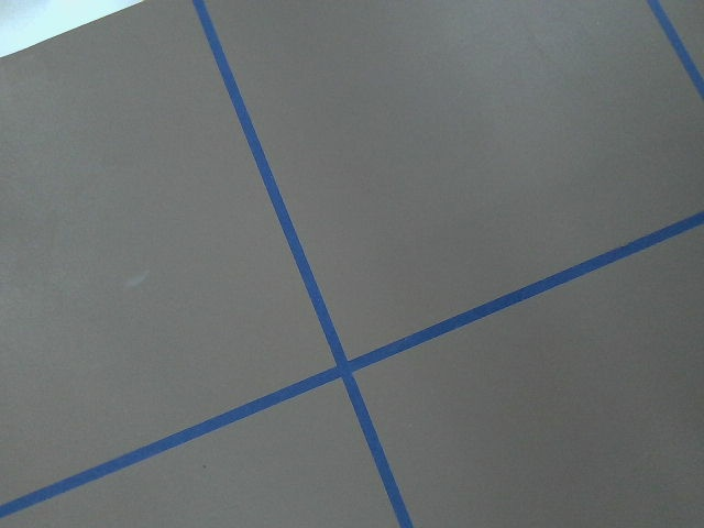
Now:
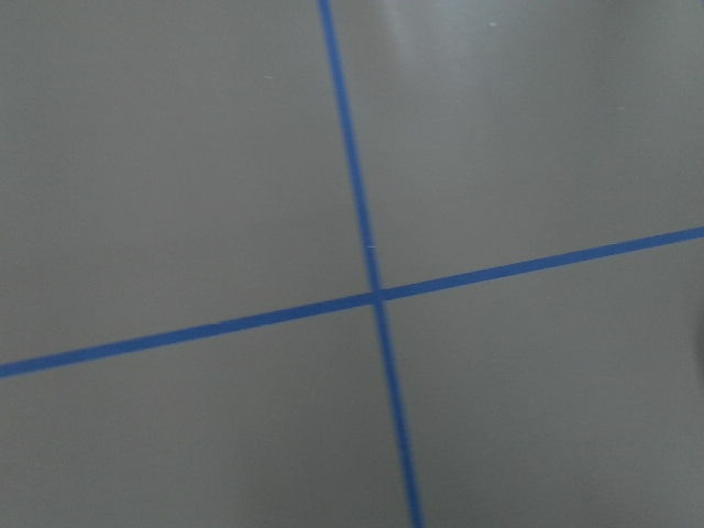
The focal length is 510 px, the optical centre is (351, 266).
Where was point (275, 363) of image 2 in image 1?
[696, 267]
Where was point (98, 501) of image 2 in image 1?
[580, 415]
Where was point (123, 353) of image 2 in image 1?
[562, 284]
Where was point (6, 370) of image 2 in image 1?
[470, 317]
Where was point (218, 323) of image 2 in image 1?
[634, 242]
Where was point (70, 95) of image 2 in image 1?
[450, 79]
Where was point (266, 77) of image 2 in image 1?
[605, 21]
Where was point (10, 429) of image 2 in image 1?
[489, 366]
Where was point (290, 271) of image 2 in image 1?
[682, 183]
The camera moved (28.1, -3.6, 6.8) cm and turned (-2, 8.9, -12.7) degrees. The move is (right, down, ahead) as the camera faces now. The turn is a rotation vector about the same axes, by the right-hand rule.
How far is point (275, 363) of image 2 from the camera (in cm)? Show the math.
Same point in image 1: (696, 267)
Lens distortion: small
Corrected for the turn = (696, 267) rotated by (2, -8.9, 12.7) degrees = (585, 311)
Parallax in x = 585 - 275 = 310 px
Pixels from centre = 585 - 351 = 234 px
Depth = (focal length · move right - pixels from centre · move ahead) / parallax = (510 · 28.1 - 234 · 6.8) / 310 = (14331 - 1591.2) / 310 = 12739.8 / 310 = 41.1 cm
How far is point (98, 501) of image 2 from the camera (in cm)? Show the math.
Same point in image 1: (580, 415)
Lens distortion: small
Corrected for the turn = (580, 415) rotated by (2, -8.9, 12.7) degrees = (456, 424)
Parallax in x = 456 - 98 = 358 px
Pixels from centre = 456 - 351 = 105 px
Depth = (focal length · move right - pixels from centre · move ahead) / parallax = (510 · 28.1 - 105 · 6.8) / 358 = (14331 - 714) / 358 = 13617 / 358 = 38.0 cm
